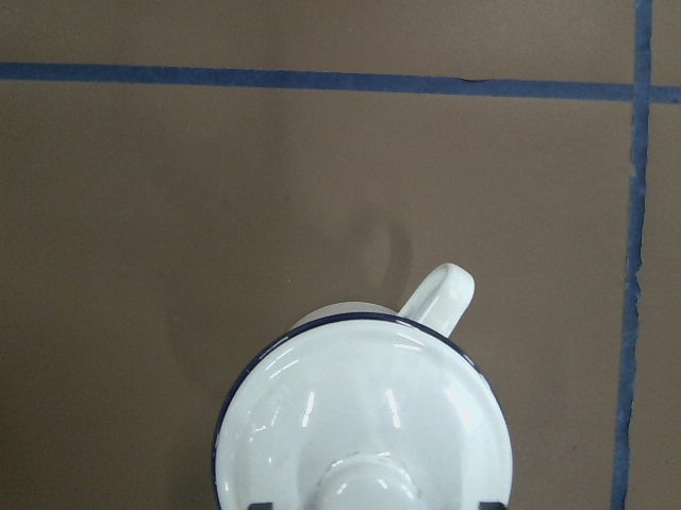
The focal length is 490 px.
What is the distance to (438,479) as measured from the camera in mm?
161

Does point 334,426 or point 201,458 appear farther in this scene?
point 201,458

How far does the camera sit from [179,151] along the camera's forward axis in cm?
27.6

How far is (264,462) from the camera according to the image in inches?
6.42

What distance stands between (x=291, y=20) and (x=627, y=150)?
201mm

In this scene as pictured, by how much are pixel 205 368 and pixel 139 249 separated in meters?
0.076

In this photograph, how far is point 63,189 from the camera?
0.276m

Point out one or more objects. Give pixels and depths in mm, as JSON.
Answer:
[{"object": "white domed lid", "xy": [362, 426], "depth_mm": 160}]

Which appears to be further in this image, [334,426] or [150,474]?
[150,474]

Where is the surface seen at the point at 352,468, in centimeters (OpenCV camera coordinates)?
(0.4, 6.5, 15.3)

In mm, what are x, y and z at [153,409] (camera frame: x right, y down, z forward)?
(-106, 86, 279)

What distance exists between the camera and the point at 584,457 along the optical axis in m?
0.281

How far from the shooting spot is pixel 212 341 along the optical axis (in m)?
0.279

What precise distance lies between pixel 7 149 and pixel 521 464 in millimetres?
340

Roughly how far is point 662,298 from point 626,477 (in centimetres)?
10.5

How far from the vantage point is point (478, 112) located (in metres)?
0.275

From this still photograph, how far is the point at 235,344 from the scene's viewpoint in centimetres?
27.9

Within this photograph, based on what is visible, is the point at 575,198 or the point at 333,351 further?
the point at 575,198
